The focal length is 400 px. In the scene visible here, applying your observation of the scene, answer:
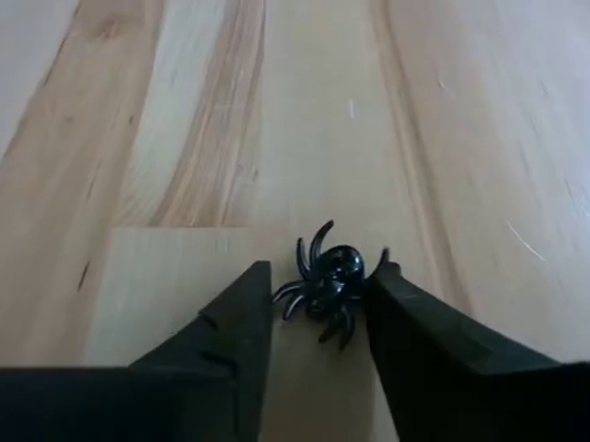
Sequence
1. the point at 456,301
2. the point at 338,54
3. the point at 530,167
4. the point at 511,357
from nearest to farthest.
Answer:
the point at 511,357 < the point at 456,301 < the point at 530,167 < the point at 338,54

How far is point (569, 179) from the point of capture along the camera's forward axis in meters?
0.133

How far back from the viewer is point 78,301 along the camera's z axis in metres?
0.107

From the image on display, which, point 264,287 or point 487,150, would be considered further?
point 487,150

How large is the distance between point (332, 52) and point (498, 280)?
107 mm

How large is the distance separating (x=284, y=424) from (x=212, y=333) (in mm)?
41

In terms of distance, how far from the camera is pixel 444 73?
0.158 metres

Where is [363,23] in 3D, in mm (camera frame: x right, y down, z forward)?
(29, -85, 172)

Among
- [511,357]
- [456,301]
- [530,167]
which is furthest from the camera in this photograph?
[530,167]

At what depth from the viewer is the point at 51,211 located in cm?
12.1

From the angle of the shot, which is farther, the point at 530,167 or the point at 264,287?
the point at 530,167

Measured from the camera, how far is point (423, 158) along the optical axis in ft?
0.445

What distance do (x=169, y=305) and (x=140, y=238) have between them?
0.076 ft

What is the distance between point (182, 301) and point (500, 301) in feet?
0.287

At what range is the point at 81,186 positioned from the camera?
12.6cm

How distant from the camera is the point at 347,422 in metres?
0.095

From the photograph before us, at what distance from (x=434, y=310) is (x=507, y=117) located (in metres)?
0.101

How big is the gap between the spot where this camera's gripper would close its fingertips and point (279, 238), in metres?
0.021

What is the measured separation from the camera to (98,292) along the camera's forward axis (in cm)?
10.9

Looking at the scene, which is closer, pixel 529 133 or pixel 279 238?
pixel 279 238

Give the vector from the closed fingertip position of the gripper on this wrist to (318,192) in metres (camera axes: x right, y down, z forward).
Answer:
(-0.001, -0.028, 0.018)

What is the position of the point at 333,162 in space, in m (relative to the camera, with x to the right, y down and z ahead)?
(0.013, -0.019, 0.134)

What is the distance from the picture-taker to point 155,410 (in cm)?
3.5

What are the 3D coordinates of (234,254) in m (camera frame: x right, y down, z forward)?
(-0.018, 0.010, 0.116)

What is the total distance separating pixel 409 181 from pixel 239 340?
0.285 ft

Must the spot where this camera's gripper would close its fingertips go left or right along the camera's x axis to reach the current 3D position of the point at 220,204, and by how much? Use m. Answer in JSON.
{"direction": "left", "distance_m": 0.032}

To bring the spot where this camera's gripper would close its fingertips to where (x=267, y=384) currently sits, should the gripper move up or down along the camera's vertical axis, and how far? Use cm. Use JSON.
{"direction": "down", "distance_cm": 2.2}
